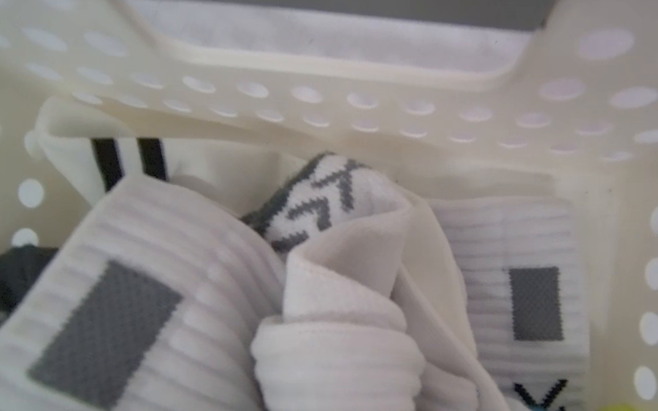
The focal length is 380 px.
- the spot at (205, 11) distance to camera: 8 cm
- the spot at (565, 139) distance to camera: 9 cm
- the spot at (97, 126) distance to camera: 13 cm
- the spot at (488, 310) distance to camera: 11 cm
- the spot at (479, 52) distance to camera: 7 cm
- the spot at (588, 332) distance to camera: 10 cm
